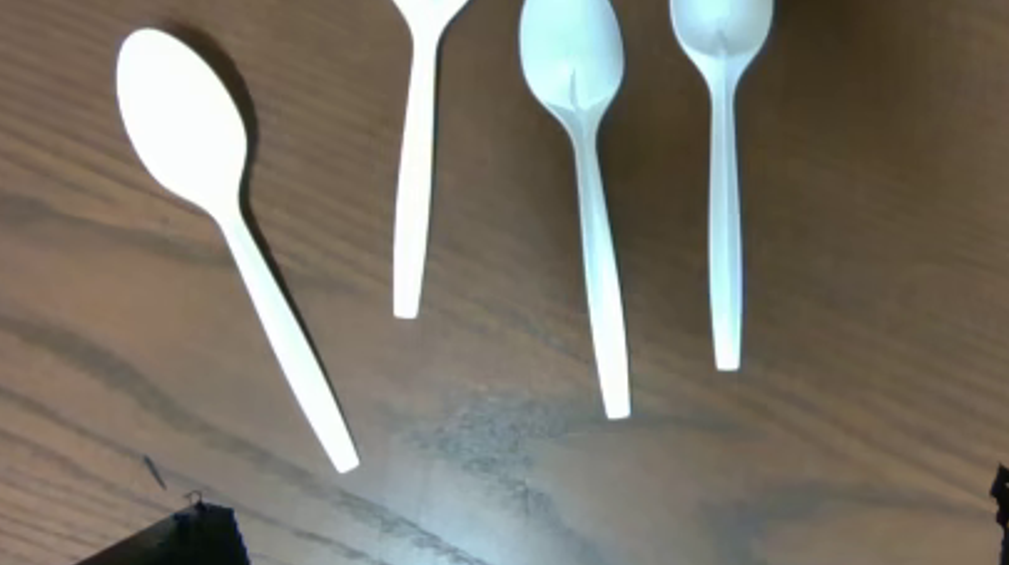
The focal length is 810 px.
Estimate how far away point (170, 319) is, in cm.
28.6
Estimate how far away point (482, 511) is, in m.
0.285
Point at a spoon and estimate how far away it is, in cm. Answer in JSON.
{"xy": [178, 110], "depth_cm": 28.2}
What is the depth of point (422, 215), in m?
0.290
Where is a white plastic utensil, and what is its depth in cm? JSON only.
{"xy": [571, 48], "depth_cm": 29.1}
